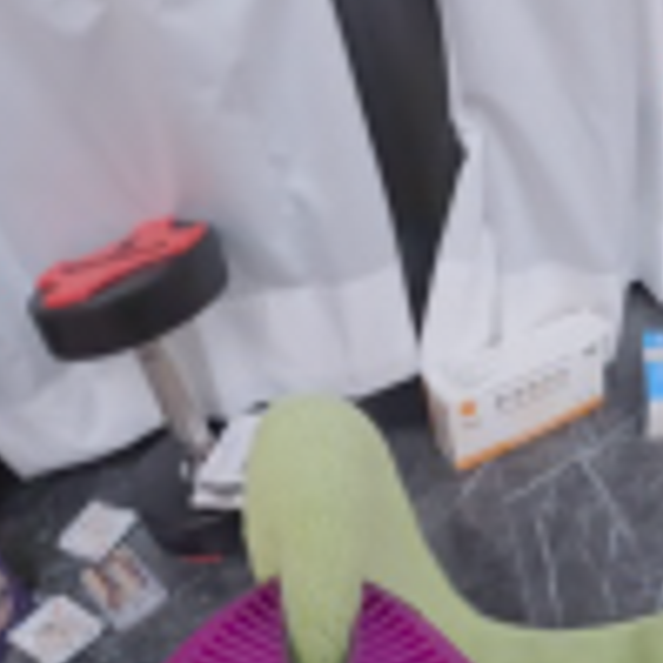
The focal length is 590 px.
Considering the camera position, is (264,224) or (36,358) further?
(36,358)

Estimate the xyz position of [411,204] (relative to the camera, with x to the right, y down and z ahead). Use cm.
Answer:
(6.8, -10.9, 48.9)

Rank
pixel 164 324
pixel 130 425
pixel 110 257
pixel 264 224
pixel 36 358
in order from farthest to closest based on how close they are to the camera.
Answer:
1. pixel 130 425
2. pixel 36 358
3. pixel 264 224
4. pixel 110 257
5. pixel 164 324

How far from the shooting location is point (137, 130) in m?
0.416

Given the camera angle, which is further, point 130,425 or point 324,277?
point 130,425

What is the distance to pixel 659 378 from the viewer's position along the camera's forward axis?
0.477 metres

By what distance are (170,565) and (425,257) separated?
14.18 inches

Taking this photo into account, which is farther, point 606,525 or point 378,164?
point 378,164

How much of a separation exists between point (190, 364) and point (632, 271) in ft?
1.784

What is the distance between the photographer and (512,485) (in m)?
0.476

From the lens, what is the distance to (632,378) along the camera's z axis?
1.800ft

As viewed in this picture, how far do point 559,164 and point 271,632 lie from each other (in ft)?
1.507

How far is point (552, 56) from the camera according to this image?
0.424 m

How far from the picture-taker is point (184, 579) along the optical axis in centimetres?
47.3

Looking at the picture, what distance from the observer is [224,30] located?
36.6cm

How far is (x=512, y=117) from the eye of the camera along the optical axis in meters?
0.453

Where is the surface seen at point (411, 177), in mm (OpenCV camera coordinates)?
(68, -131, 481)

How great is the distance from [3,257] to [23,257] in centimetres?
1.9

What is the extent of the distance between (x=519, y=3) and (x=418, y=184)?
0.595ft

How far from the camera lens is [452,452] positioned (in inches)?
19.95

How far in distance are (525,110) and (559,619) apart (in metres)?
0.397

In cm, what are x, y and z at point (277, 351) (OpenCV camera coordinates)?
(-5.0, 1.8, 54.6)

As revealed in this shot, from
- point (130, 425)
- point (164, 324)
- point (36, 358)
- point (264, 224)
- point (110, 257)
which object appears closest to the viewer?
point (164, 324)
